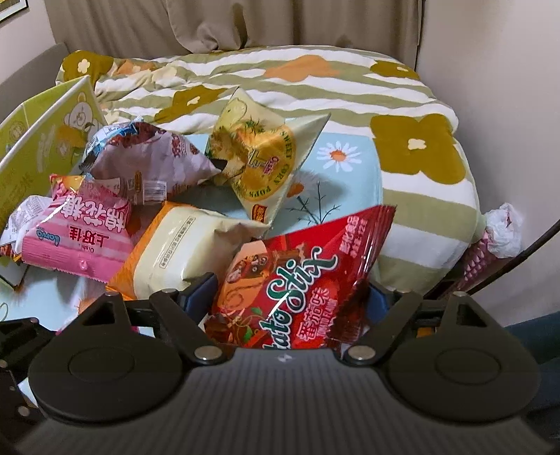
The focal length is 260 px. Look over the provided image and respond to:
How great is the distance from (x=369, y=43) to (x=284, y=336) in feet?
4.688

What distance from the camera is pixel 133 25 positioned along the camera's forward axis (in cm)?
100.6

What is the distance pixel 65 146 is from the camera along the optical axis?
0.847 feet

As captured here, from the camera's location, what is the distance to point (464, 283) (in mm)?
641

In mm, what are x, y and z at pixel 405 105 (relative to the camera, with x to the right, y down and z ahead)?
(363, -331, 668)

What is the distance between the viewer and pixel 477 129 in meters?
0.667

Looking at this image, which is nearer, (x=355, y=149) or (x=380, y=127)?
(x=355, y=149)

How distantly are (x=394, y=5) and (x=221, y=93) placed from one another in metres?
1.001

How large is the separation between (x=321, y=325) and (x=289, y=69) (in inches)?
37.04

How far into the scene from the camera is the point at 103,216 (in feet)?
0.601

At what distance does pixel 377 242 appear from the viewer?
106 mm

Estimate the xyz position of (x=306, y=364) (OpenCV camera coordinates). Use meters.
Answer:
(0.005, 0.034, 0.053)

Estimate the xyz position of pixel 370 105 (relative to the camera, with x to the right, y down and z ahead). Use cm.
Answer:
(25.2, -32.3, 68.1)

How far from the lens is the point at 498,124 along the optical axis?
54.9 centimetres

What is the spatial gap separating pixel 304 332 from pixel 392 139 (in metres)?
0.600

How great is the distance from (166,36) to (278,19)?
0.639 metres

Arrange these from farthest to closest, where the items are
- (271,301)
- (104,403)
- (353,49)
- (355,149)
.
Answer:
(353,49) > (355,149) > (271,301) > (104,403)

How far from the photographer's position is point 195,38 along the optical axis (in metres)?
1.034

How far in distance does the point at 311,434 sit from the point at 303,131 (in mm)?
196

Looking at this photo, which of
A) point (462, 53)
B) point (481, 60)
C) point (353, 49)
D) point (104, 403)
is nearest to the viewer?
point (104, 403)

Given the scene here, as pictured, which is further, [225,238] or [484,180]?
[484,180]

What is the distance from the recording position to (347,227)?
0.108 meters
